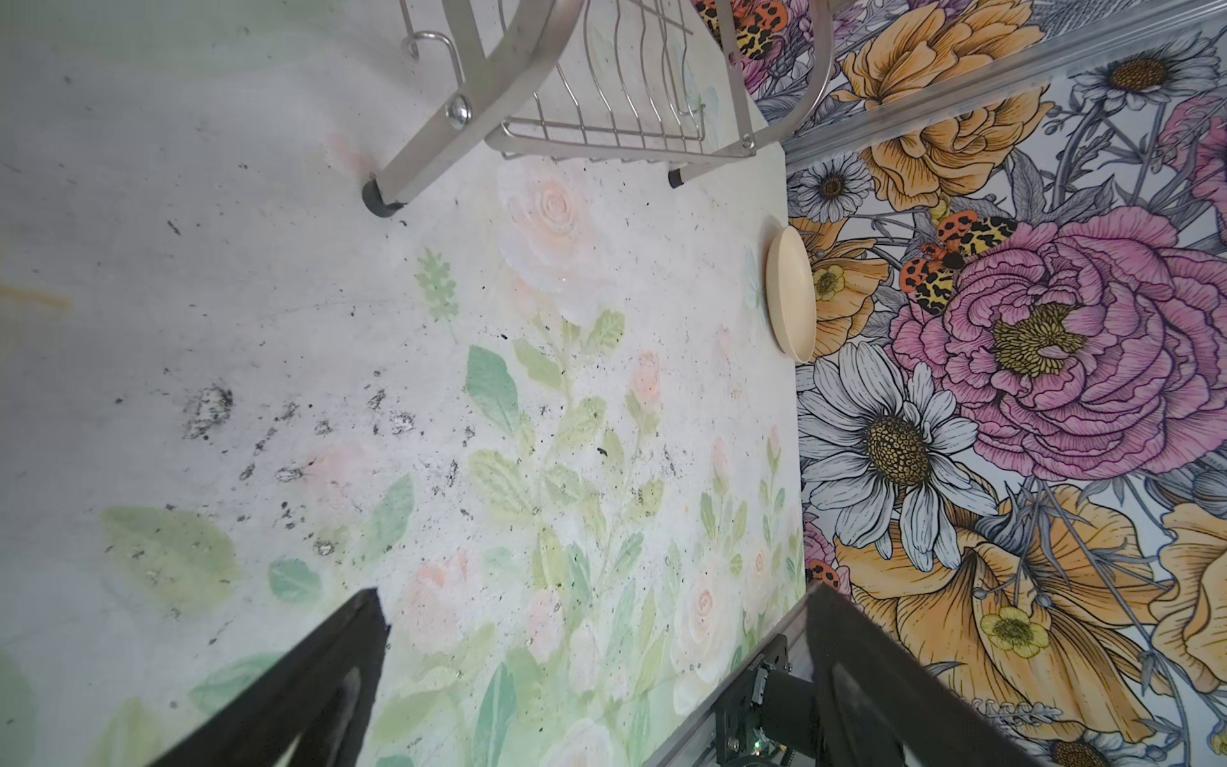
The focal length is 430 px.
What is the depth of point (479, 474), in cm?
23.7
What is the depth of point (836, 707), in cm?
8.6
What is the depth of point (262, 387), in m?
0.165
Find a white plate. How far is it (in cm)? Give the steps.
Position in the image: (790, 278)
Opposite edges: (784, 229), (798, 361)
Apparent size = sqrt((798 - 784)^2 + (361 - 229)^2) = 133 px
Actual size: about 19.0 cm
Depth = focal length * actual size / apparent size = 430 * 19.0 / 133 = 61.4 cm
